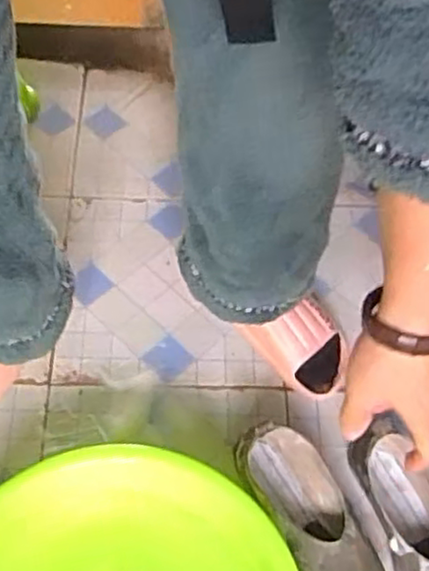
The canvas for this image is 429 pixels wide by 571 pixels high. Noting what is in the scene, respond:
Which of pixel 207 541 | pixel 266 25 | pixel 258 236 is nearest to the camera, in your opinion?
pixel 266 25

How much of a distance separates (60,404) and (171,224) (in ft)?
1.03

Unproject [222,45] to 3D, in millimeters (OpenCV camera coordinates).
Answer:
(6, -173, 522)

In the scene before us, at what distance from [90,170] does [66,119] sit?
0.343ft

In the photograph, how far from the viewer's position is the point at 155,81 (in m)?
1.14

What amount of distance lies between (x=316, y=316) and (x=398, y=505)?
0.25 meters

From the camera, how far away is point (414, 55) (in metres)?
0.32

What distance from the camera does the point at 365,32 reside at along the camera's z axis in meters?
0.33

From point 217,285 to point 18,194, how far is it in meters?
0.23

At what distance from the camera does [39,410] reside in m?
0.83

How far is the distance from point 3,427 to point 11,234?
0.29 m

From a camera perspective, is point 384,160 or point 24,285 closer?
point 384,160

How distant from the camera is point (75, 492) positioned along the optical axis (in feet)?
2.37

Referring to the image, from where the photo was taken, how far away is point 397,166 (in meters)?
0.36

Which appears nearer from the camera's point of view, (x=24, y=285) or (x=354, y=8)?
(x=354, y=8)

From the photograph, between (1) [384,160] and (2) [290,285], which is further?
(2) [290,285]

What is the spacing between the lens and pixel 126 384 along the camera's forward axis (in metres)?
0.86

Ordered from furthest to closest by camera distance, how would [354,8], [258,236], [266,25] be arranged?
[258,236] → [266,25] → [354,8]

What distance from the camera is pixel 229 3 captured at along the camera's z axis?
44.2 centimetres

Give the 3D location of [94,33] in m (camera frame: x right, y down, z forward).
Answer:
(-0.195, -0.401, 1.154)

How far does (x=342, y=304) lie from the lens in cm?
93.0

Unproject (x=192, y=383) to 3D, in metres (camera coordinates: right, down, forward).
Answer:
(-0.028, 0.127, 0.867)

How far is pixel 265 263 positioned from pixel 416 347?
0.29 meters
